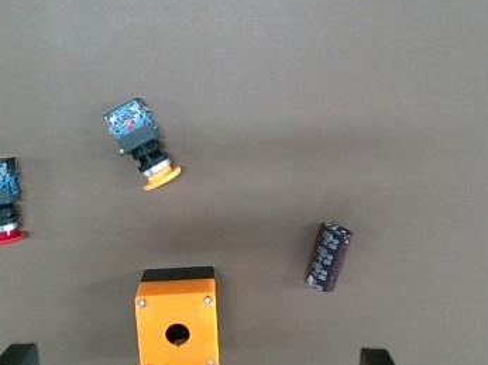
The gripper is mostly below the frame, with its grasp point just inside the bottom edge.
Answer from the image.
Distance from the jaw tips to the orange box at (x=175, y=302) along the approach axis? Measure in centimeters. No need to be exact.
31 centimeters

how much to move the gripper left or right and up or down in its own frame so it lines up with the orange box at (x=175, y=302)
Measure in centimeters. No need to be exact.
left by 4 centimeters; down by 10 centimeters

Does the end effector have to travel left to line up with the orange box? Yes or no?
yes

